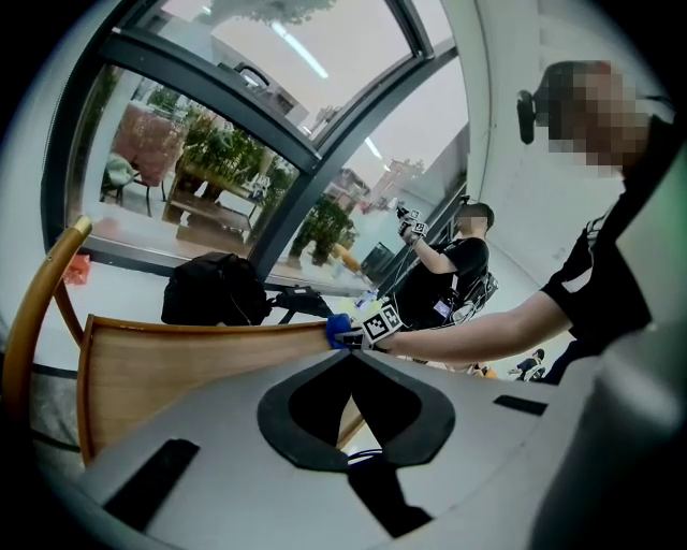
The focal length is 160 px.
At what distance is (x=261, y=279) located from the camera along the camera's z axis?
2.396 ft

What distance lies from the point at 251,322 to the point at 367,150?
3.183 feet

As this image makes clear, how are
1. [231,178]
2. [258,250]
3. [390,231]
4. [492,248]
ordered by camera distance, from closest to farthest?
[231,178], [258,250], [390,231], [492,248]

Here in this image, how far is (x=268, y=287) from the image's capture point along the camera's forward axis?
0.834 meters

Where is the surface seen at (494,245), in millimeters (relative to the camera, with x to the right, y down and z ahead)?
(2993, -552, 2604)

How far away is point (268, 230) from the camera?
0.654m

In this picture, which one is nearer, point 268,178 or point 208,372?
point 208,372

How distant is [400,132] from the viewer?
2.345ft

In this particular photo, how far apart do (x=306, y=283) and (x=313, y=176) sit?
2.326ft

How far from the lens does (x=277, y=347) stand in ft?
1.071

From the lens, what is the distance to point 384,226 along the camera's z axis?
133.1cm

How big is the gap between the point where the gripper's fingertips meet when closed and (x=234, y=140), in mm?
679

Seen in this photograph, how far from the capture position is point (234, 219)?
584 mm

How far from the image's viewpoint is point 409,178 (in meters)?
1.062

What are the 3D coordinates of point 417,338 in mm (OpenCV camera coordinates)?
(168, 159, 355)

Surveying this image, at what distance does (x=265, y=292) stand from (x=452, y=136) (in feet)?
5.546

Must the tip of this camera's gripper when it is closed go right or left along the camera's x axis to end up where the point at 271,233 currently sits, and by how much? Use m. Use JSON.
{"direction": "left", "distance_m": 0.331}

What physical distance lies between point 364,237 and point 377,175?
1.629 feet

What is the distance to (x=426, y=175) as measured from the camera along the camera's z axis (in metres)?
1.146

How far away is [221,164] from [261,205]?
229 mm

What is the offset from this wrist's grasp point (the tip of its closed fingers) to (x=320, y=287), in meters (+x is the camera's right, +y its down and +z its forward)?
(-0.211, 0.060, 1.119)

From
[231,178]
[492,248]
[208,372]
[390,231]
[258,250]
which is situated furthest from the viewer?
[492,248]

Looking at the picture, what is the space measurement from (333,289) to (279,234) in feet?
2.622

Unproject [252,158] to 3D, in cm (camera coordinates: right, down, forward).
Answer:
(-33.7, -41.0, 46.2)

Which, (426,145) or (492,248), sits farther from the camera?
(492,248)

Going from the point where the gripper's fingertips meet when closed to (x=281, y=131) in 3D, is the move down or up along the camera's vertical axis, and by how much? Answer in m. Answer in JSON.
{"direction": "up", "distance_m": 0.510}

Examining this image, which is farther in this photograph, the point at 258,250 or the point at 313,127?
the point at 258,250
